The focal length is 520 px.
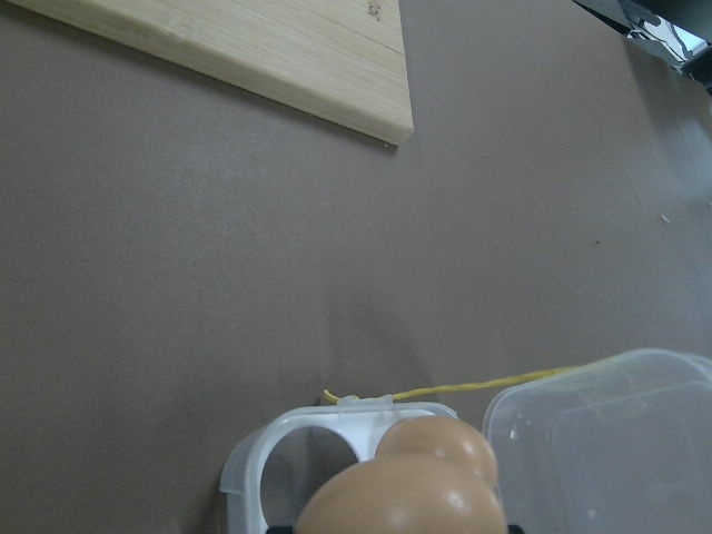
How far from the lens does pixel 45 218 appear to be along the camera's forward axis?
0.20 metres

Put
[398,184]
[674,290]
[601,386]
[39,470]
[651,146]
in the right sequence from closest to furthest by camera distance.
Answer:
[39,470] → [601,386] → [398,184] → [674,290] → [651,146]

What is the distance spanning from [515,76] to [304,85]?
0.26 meters

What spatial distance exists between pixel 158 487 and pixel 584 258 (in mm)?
339

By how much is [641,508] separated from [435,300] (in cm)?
13.7

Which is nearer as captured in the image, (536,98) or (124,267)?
(124,267)

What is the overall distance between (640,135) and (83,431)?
1.951 feet

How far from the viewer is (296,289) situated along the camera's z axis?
246 millimetres

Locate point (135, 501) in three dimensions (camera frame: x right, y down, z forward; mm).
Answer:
(-76, 80, 178)

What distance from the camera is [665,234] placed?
0.50 metres

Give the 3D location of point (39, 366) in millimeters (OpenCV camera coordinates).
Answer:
(-109, 33, 178)

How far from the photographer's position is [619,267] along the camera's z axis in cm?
42.5

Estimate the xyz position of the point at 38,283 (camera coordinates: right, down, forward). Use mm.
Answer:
(-116, 5, 188)

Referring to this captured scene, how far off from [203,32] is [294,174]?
8.1cm

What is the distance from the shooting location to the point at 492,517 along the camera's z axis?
0.14m

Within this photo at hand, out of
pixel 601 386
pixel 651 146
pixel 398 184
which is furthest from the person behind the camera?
pixel 651 146

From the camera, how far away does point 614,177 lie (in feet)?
1.60

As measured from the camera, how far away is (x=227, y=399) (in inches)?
8.19

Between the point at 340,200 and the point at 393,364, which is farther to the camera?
the point at 340,200

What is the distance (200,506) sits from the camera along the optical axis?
0.19m

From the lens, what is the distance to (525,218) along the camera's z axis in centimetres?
37.8

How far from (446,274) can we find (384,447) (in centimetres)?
13.9

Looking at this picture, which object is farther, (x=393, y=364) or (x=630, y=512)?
(x=393, y=364)
